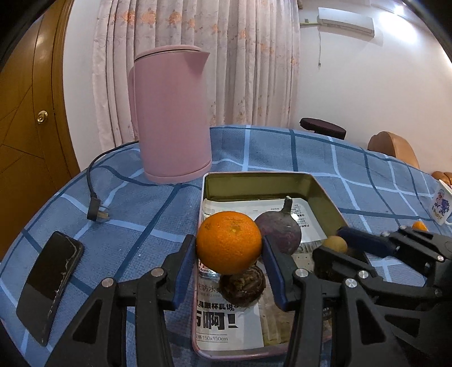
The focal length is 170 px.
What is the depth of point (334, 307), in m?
0.060
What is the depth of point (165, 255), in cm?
16.8
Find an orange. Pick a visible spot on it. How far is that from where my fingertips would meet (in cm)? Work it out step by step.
Where the fingertips would meet: at (227, 239), depth: about 13.1 cm
Orange: at (228, 237), depth: about 10.5 cm
Forward = object depth - fingertip depth = 10.5 - 13.1 = -2.6 cm
Right of the fingertips: about 0.1 cm
Down from the fingertips: about -0.8 cm
Straight-line distance = sqrt(forward^2 + right^2 + down^2) = sqrt((-2.6)^2 + 0.1^2 + (-0.8)^2) = 2.7 cm
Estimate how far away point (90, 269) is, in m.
0.137
